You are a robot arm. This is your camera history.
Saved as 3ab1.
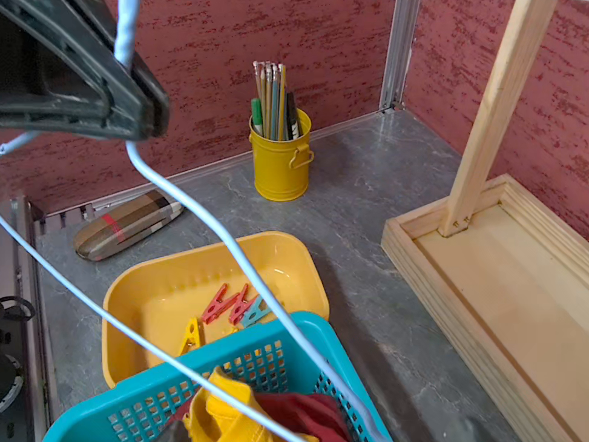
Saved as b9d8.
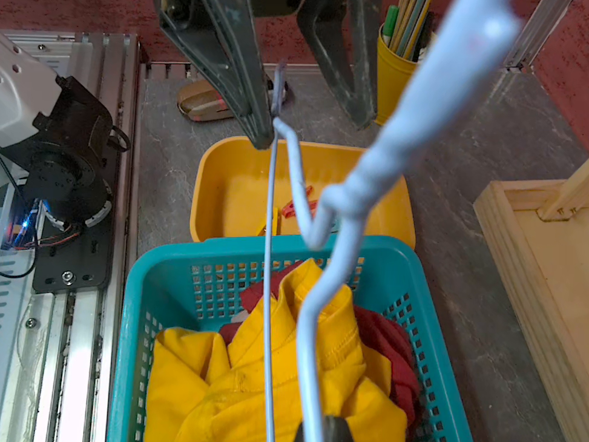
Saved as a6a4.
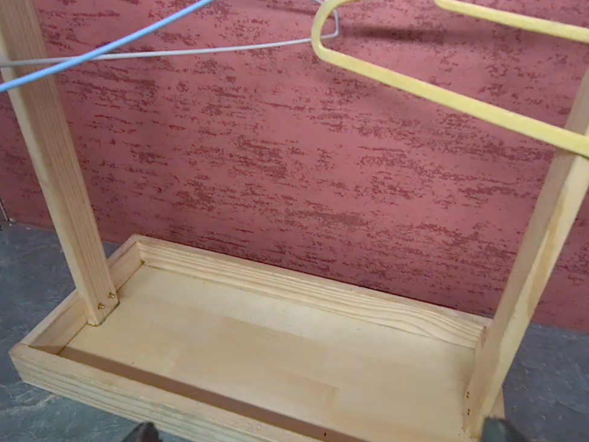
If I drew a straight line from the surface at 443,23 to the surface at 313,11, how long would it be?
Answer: about 14.6 cm
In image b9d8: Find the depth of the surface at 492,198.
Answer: about 52.2 cm
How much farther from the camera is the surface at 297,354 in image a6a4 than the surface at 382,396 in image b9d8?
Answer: 31.7 cm
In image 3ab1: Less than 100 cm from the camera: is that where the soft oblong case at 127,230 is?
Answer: yes
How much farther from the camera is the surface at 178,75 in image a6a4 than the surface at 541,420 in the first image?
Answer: 16.2 cm
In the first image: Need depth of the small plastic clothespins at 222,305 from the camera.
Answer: about 53.5 cm
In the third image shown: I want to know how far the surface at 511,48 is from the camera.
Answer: about 43.1 cm
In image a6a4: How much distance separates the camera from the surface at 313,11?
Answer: about 46.7 cm
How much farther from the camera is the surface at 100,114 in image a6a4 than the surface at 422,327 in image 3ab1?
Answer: 11.0 cm
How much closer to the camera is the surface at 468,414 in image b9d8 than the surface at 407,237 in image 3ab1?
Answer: 13.3 cm
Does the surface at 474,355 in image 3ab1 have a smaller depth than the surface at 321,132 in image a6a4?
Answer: yes
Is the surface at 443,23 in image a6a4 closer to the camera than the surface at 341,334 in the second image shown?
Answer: no
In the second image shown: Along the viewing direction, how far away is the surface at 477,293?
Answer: about 49.6 cm
